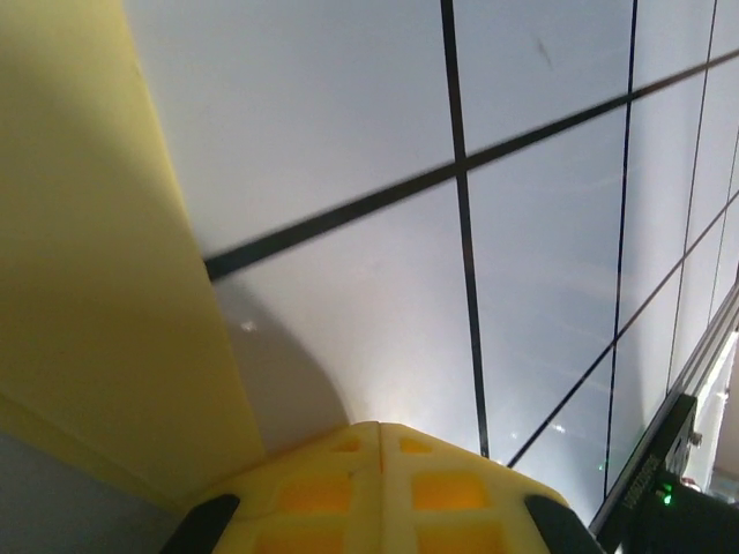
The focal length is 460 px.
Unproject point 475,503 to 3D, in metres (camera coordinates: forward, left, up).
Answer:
(0.070, -0.017, -0.035)

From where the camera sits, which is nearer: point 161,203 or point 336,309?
point 161,203

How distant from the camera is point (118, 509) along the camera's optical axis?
61 mm

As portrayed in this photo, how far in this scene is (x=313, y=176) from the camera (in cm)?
7.4

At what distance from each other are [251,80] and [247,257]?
1.00 inches

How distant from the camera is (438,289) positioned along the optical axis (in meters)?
0.103

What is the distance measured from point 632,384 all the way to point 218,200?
0.241 metres

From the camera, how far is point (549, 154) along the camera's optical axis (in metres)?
0.127

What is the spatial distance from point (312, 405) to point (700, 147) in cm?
25.8

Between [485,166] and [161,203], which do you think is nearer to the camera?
[161,203]

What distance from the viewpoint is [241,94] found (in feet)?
0.208

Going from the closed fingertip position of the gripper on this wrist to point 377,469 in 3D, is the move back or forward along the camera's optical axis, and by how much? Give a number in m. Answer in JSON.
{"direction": "back", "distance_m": 0.022}

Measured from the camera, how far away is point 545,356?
15.1 cm

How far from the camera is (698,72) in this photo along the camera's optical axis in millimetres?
209

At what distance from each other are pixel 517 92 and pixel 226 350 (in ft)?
0.297

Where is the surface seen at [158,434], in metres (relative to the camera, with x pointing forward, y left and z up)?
(0.062, 0.029, -0.021)

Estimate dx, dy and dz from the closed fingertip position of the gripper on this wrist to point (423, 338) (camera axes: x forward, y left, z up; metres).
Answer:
(0.009, -0.011, 0.021)

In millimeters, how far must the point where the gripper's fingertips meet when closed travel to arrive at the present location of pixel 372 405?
8

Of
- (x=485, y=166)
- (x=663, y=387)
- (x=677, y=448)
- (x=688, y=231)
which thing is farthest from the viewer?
(x=677, y=448)

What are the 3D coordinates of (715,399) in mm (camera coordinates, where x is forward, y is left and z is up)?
(444, -342, -118)

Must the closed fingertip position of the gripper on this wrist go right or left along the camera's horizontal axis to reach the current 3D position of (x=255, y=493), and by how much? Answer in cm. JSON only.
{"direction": "left", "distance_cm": 1.7}

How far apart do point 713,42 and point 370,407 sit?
0.247 m

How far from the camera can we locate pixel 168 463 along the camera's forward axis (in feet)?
0.211

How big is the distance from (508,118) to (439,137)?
0.088 ft

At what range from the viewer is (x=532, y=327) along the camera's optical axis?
0.459 ft

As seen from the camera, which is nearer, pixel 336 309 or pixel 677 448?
pixel 336 309

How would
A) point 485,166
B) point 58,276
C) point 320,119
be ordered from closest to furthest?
1. point 58,276
2. point 320,119
3. point 485,166
